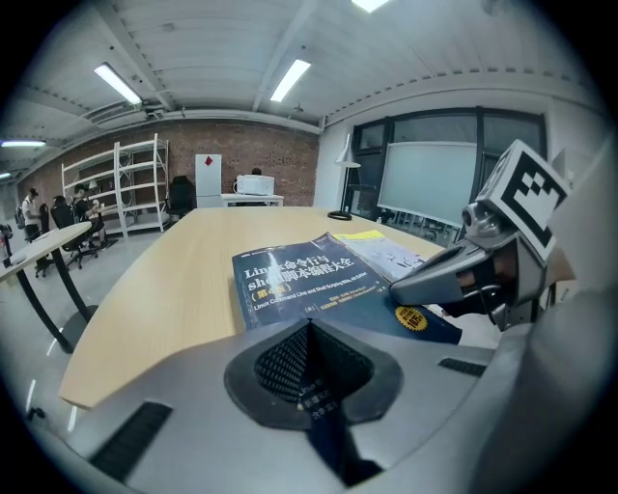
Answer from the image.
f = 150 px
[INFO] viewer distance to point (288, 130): 3.21m
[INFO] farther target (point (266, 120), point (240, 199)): point (266, 120)
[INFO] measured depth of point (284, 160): 3.52m
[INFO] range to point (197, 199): 2.49m
